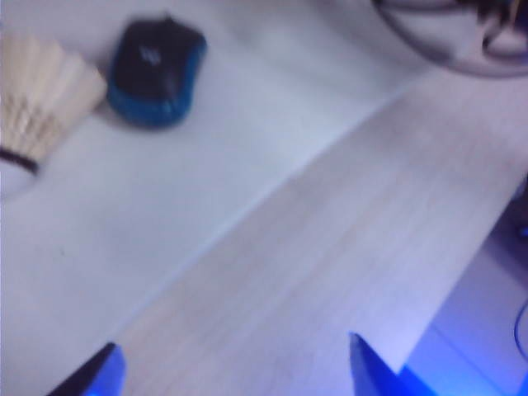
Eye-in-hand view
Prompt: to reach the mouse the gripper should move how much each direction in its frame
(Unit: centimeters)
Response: Left 6.3 cm, up 4.4 cm and forward 18.9 cm

